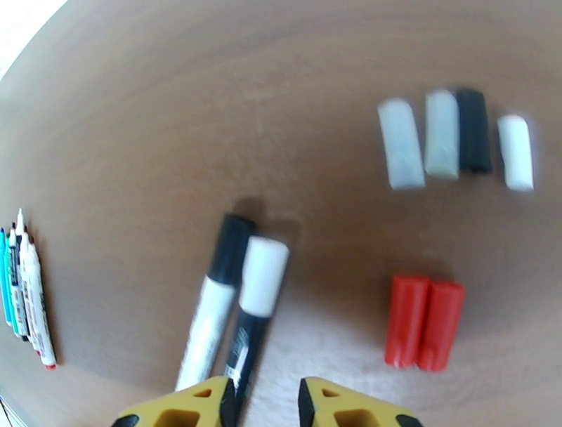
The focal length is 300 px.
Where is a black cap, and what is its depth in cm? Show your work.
Position in the image: (237, 229)
Edge pixels: (222, 283), (241, 217)
Size in pixels = sqrt((241 - 222)^2 + (283 - 217)^2) = 69 px
Actual size ≈ 3.1 cm
Depth = focal length * actual size / size in pixels = 300 * 3.1 / 69 = 13.5 cm
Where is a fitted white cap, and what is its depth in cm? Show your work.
Position in the image: (266, 258)
Edge pixels: (253, 315), (270, 239)
Size in pixels = sqrt((270 - 253)^2 + (315 - 239)^2) = 78 px
Actual size ≈ 3.4 cm
Depth = focal length * actual size / size in pixels = 300 * 3.4 / 78 = 13.1 cm
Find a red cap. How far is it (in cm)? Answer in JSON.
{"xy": [410, 291], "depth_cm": 10.7}
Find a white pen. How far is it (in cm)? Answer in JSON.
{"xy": [31, 260], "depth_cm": 19.9}
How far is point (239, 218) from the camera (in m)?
0.133
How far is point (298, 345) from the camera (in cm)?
13.7
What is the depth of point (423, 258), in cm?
11.8
